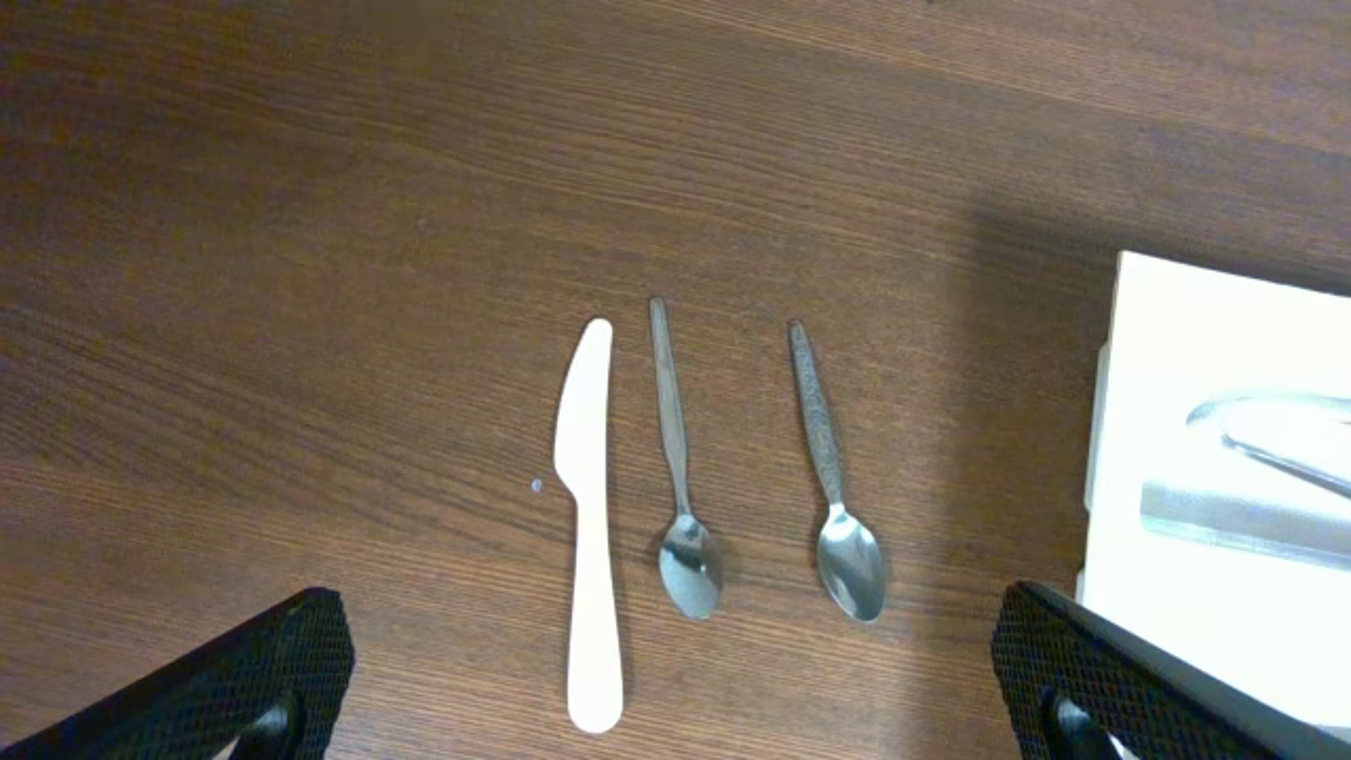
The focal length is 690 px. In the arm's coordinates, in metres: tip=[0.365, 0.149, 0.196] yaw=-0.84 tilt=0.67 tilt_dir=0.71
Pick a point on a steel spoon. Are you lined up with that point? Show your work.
Steel spoon: pixel (851, 560)
Where the gripper would land if it went straight down: (664, 560)
Offset right in the image ~ 0.081 m
Offset up in the image ~ 0.001 m
Image right, in the arm's axes = (cos(yaw), sin(yaw)) = (cos(-0.84), sin(-0.84)) = (0.667, -0.745)
Image up, in the arm's axes = (-sin(yaw), cos(yaw)) = (0.745, 0.667)
Move = offset right * image right + offset up * image up = 0.081 * (0.667, -0.745) + 0.001 * (0.745, 0.667) = (0.055, -0.060) m
New position = tip + move = (0.365, 0.149) + (0.055, -0.060) = (0.420, 0.089) m
Length of the move = sqrt(0.055**2 + (-0.060)**2) = 0.081 m
Lined up (within 0.02 m)? 0.081 >= 0.02, so no
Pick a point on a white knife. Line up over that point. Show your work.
White knife: pixel (579, 435)
Where the gripper would land if it went straight down: (664, 560)
Offset right in the image ~ -0.038 m
Offset up in the image ~ 0.053 m
Image right, in the arm's axes = (cos(yaw), sin(yaw)) = (cos(-0.84), sin(-0.84)) = (0.667, -0.745)
Image up, in the arm's axes = (-sin(yaw), cos(yaw)) = (0.745, 0.667)
Move = offset right * image right + offset up * image up = -0.038 * (0.667, -0.745) + 0.053 * (0.745, 0.667) = (0.014, 0.064) m
New position = tip + move = (0.365, 0.149) + (0.014, 0.064) = (0.379, 0.213) m
Length of the move = sqrt(0.014**2 + 0.064**2) = 0.066 m
Lined up before moving (within 0.02 m)? 0.066 >= 0.02, so no
